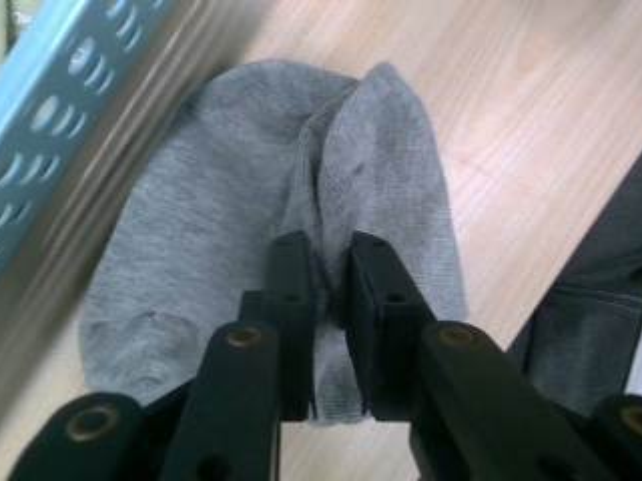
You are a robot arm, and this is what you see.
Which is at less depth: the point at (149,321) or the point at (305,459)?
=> The point at (149,321)
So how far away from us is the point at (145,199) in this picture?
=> About 115 mm
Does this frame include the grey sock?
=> Yes
